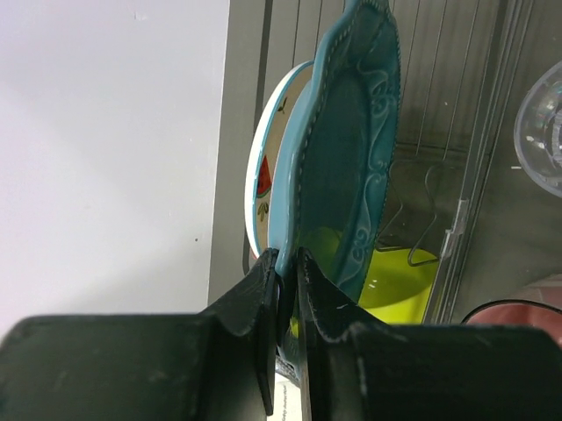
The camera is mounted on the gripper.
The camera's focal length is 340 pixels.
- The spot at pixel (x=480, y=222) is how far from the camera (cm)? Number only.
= 30.9
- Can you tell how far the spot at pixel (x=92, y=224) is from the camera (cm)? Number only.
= 64.7
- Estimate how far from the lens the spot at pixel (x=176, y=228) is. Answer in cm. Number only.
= 74.8
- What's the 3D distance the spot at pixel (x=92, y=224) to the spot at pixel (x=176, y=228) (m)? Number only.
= 0.165
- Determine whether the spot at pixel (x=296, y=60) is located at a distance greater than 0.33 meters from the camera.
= yes
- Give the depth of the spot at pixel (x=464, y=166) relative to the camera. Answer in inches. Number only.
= 12.5
